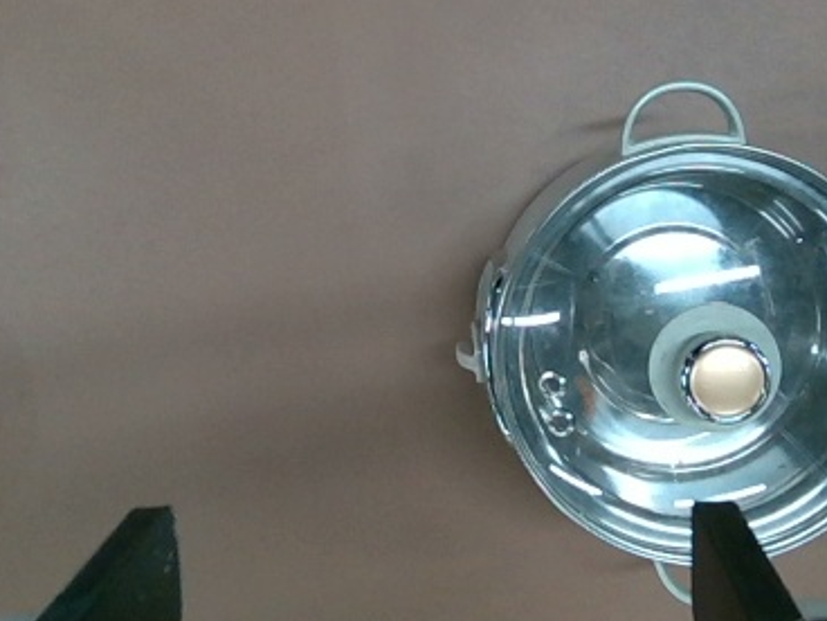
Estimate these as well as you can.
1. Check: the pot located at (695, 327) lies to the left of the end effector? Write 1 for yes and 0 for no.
0
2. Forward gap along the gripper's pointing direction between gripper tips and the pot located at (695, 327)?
0.29 m or so.
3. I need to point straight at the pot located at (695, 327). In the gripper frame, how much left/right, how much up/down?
Move the gripper 0.12 m to the right and 0.04 m down.
